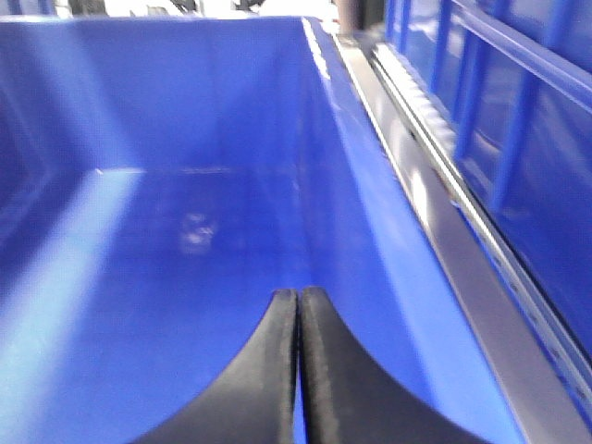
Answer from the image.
Question: If you stretched a string from the spot at x=277, y=333 straight to the spot at x=25, y=236, how long would it be, in m? Digits only.
Answer: 0.425

Question: Determine whether the spot at x=241, y=370 is positioned at a distance of less than 0.05 m from the camera. (yes/no)
Answer: No.

Question: Tell me how far it is between the spot at x=326, y=425 and the spot at x=210, y=193. [m] Digits only.
Answer: 0.453

Question: Depth comparison between the spot at x=117, y=199 and the spot at x=277, y=333: which is farther?
Answer: spot at x=117, y=199

